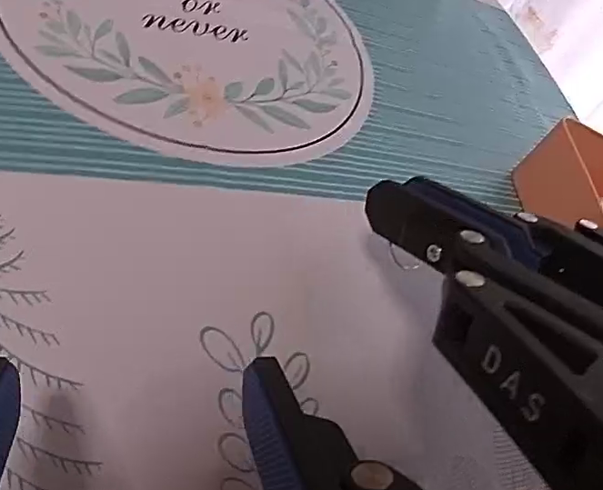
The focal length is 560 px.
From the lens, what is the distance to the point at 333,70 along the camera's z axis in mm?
280

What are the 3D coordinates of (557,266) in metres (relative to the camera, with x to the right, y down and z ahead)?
(0.092, 0.008, 0.183)

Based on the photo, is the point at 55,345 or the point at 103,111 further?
the point at 103,111

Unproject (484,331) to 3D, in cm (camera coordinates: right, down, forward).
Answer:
(4.1, 1.9, 11.7)

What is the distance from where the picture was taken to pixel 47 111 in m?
0.18

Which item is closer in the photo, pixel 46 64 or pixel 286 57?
pixel 46 64

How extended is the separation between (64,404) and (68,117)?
0.11 m

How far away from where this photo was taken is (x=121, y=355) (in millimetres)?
155

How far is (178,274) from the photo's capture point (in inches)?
7.01

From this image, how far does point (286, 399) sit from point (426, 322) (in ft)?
0.42

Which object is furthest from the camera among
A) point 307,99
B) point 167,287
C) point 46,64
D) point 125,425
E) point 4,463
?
point 307,99

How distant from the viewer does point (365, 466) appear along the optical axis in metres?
0.09

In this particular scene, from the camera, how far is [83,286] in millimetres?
160

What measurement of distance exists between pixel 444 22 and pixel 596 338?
328 mm

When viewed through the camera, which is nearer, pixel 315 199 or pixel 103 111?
pixel 103 111

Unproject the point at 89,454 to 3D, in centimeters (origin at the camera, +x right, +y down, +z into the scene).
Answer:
(-5.5, 5.8, 13.7)

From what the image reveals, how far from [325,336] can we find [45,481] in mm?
104

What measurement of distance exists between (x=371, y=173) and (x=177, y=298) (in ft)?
0.38

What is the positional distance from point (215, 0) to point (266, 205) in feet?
0.42

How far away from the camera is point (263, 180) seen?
0.711 ft

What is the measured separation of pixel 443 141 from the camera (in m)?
0.29

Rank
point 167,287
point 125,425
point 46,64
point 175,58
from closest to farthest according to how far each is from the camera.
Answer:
point 125,425 < point 167,287 < point 46,64 < point 175,58

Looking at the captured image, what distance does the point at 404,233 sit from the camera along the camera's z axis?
17.9cm
